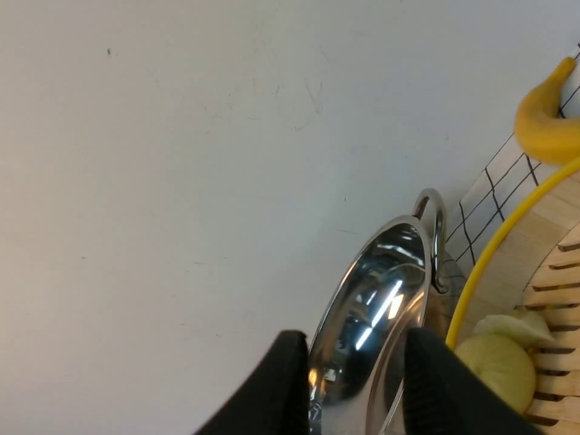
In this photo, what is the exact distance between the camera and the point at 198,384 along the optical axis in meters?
0.78

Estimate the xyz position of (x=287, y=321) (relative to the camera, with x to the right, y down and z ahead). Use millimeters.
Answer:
(-3, 132, 691)

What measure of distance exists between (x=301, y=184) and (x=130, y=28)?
0.21 m

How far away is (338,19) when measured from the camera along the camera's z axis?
18.02 inches

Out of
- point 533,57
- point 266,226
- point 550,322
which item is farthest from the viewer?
point 266,226

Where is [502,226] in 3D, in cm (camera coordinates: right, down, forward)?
(16.1, 0.7, 40.4)

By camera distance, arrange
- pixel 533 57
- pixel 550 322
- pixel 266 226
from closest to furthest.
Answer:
1. pixel 550 322
2. pixel 533 57
3. pixel 266 226

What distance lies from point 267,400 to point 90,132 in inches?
20.27

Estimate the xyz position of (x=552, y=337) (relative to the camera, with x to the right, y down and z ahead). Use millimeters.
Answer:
(172, 79, 349)

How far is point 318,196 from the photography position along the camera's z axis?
1.871ft

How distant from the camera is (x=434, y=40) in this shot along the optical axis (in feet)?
1.51

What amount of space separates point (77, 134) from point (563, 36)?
45.2 cm

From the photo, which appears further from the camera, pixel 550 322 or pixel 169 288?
pixel 169 288

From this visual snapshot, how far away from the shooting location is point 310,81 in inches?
19.46

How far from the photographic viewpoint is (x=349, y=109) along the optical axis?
0.51 metres

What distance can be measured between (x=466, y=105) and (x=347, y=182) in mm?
137

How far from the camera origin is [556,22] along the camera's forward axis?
0.44m

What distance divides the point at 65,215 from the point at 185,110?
19.4cm

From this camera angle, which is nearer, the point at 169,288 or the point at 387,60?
the point at 387,60

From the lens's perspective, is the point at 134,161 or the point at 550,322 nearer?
the point at 550,322

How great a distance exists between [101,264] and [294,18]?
1.204 feet

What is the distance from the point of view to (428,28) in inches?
17.88

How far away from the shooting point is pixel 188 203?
1.942 ft
